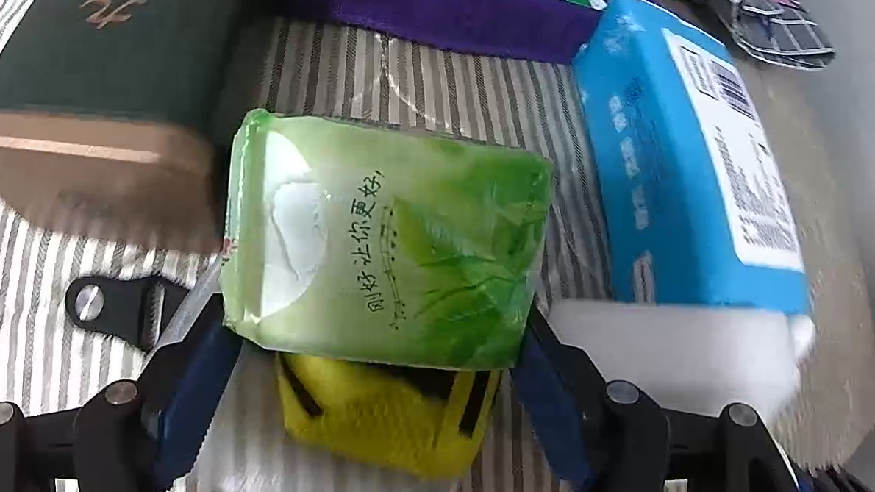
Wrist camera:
- the green tissue pack at column 384, row 246 or the yellow pouch at column 420, row 422 in front: The green tissue pack
- straight-line distance the green tissue pack at column 384, row 246 to the yellow pouch at column 420, row 422: 0.059 meters
- the green tissue pack at column 384, row 246 width across: 0.068 meters
